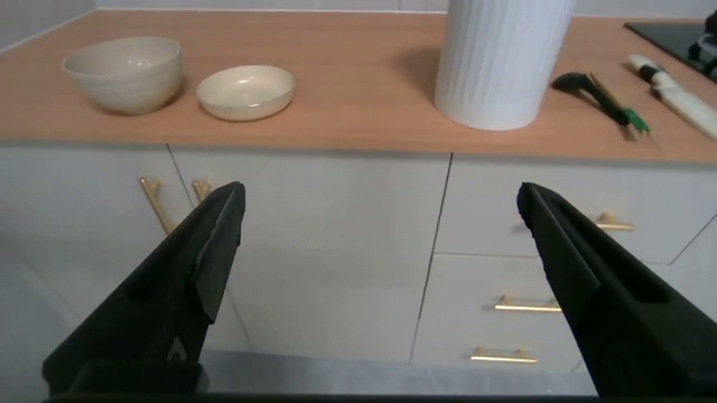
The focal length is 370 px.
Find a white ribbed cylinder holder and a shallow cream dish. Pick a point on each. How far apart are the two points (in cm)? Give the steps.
White ribbed cylinder holder: at (502, 56), depth ≈ 38.4 cm
Shallow cream dish: at (247, 91), depth ≈ 51.5 cm
Gap across the image ≈ 30.9 cm
Depth gap = 51.5 - 38.4 = 13.1 cm
Straight-line distance = √(gap across the image² + depth gap²) = √(30.9² + 13.1²) = 33.6 cm
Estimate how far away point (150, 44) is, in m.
0.500
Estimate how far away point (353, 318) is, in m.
0.729
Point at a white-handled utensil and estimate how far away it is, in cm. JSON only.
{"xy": [670, 87], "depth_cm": 50.7}
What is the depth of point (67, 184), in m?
0.520
